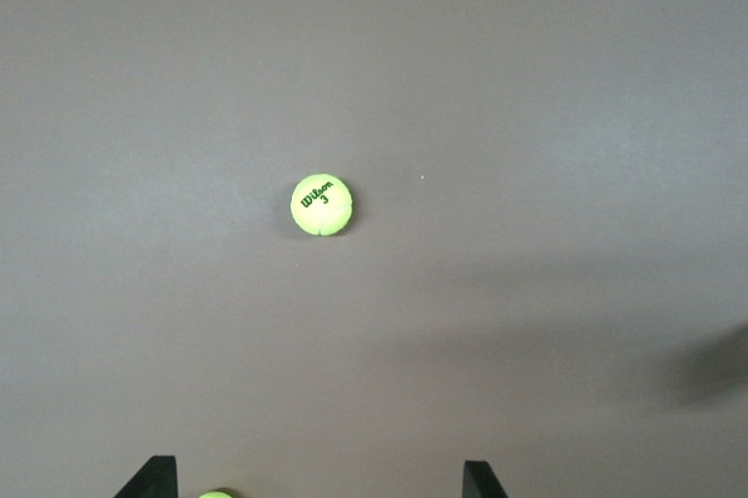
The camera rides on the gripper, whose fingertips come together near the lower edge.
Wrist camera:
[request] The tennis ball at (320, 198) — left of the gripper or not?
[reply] yes
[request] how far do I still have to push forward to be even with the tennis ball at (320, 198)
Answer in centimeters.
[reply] about 37.3 centimeters
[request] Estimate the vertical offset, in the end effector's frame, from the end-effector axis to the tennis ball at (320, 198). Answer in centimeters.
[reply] up by 14.4 centimeters
